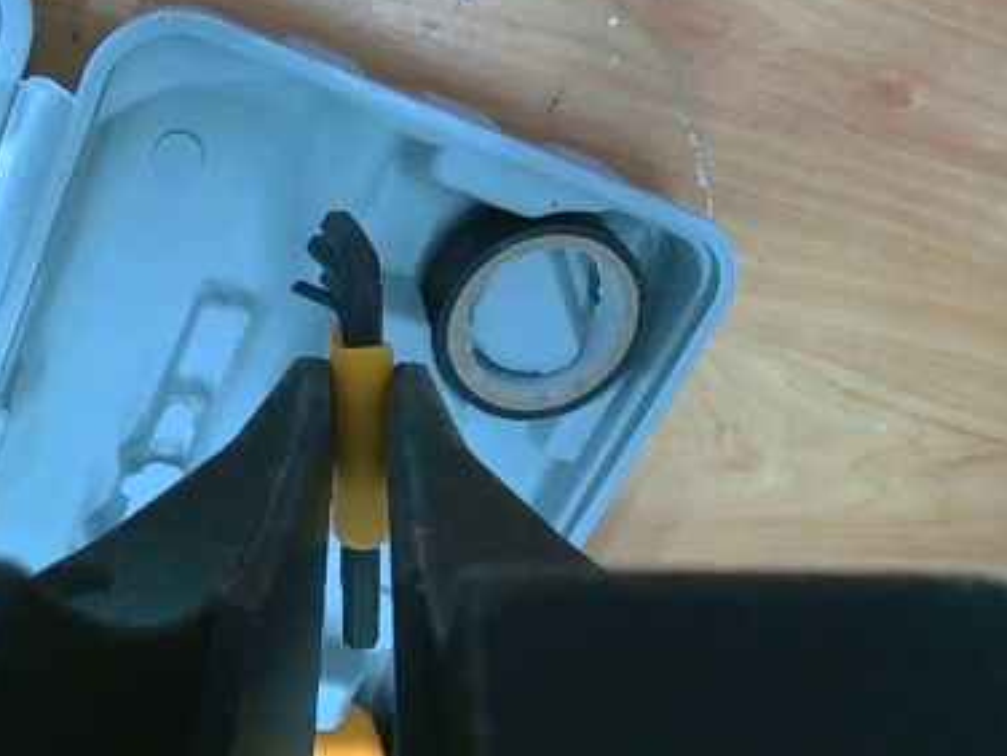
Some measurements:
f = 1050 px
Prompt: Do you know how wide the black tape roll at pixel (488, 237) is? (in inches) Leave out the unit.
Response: 1.6

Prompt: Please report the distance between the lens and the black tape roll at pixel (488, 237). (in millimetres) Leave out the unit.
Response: 189

